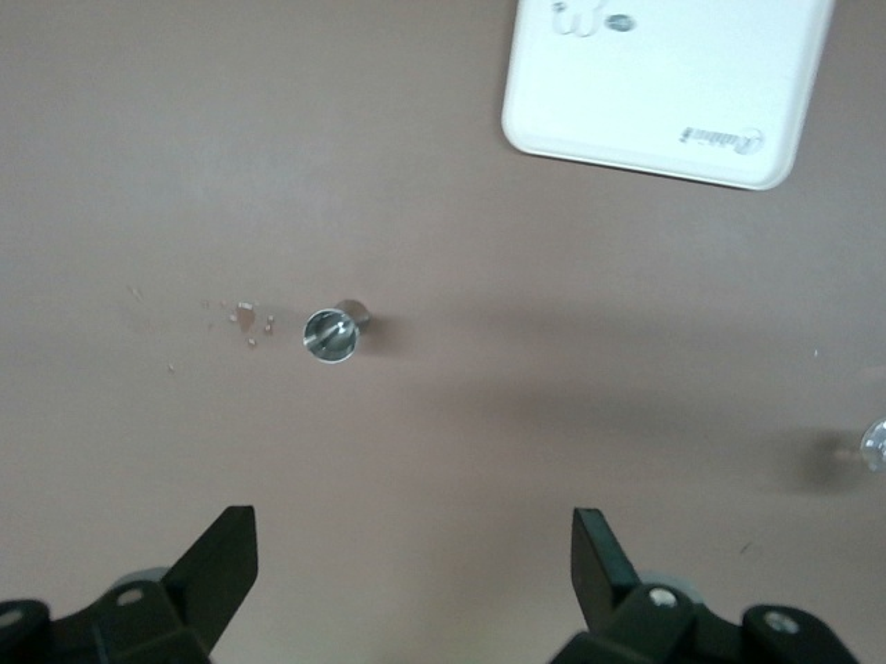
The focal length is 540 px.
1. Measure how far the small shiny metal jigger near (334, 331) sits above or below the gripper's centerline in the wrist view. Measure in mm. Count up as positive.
+41
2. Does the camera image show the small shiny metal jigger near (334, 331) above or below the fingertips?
above
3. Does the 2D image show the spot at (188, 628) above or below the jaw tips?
below
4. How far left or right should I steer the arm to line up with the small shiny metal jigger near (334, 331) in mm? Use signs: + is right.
-90
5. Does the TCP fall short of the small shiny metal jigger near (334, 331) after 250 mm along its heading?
yes
